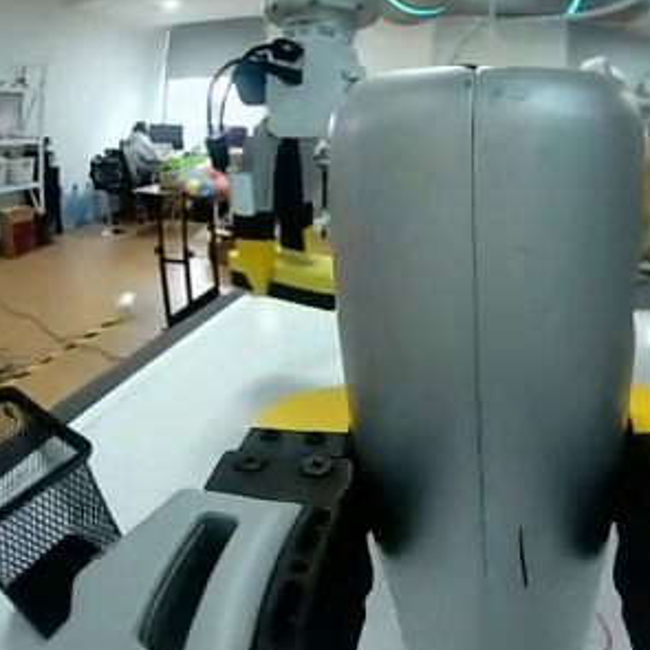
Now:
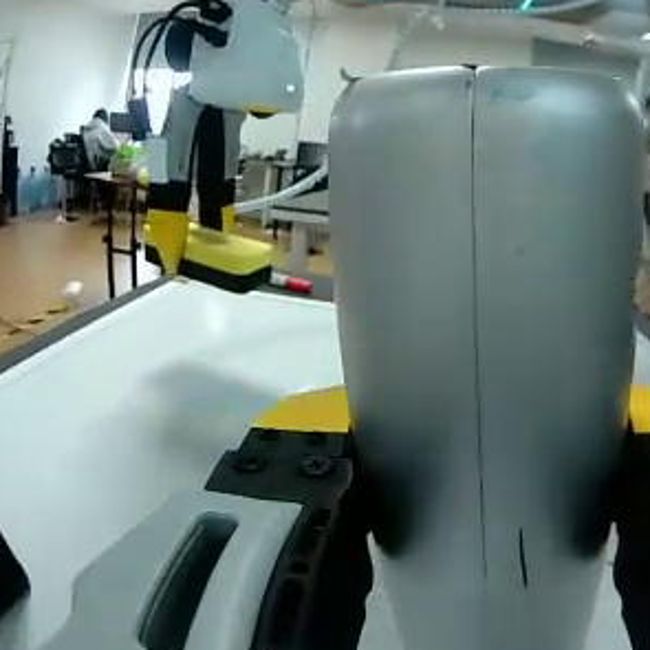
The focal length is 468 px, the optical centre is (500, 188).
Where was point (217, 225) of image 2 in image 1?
[299, 247]
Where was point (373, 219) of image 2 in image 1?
moved
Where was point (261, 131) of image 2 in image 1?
hidden
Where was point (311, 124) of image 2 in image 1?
hidden
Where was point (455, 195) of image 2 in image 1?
moved
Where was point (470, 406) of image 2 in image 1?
moved
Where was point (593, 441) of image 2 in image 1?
on the gripper
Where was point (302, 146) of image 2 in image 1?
hidden
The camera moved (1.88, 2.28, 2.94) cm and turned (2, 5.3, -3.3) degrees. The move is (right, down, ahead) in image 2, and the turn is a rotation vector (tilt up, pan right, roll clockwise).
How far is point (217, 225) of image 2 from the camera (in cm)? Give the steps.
Same point in image 1: (299, 247)
Lens distortion: too large to triangulate
Estimated depth ~ 32.9 cm
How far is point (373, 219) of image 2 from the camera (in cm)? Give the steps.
Same point in image 1: it moved, so can't triangulate
Estimated depth ~ 6.8 cm
